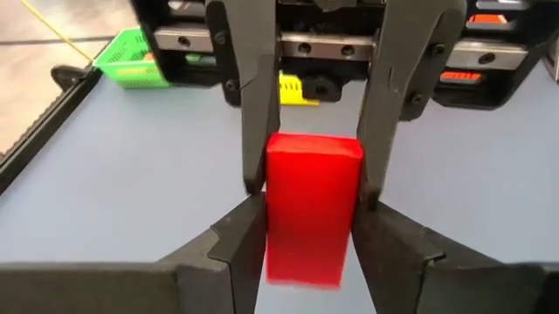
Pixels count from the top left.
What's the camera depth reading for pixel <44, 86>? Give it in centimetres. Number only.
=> 229.5
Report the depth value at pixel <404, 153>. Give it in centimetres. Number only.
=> 32.4
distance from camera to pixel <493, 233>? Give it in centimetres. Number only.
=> 25.5
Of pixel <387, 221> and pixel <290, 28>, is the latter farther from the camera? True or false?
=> True.
